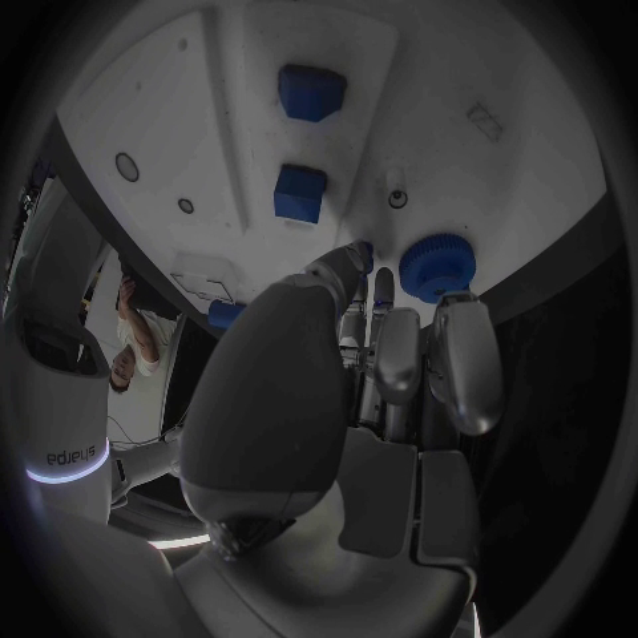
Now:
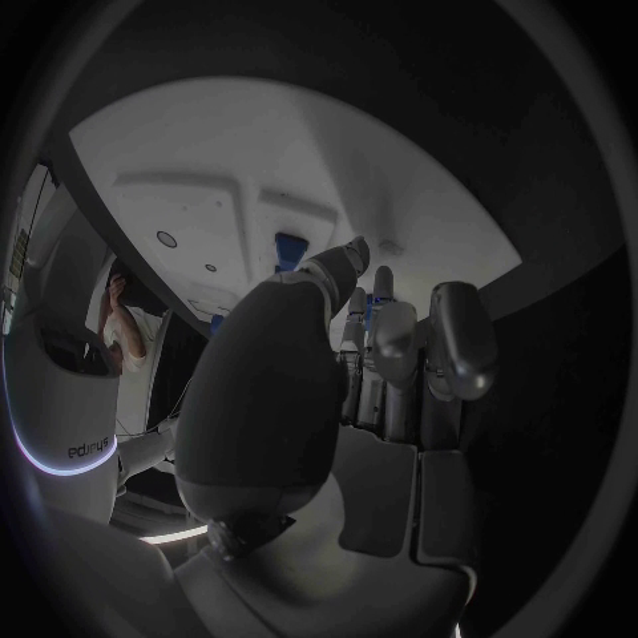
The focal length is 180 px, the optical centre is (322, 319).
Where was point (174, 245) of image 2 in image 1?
[136, 175]
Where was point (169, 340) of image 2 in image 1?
[183, 345]
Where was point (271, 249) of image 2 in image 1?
[274, 122]
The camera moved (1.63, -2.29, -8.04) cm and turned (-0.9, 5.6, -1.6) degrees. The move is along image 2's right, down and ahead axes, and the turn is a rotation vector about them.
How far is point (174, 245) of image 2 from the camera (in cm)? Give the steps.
In image 1: (136, 175)
Lens distortion: too large to triangulate
Depth by eye ≈ 13.2 cm
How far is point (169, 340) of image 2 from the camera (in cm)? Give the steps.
In image 1: (183, 345)
Lens distortion: too large to triangulate
Depth by eye ≈ 122.4 cm
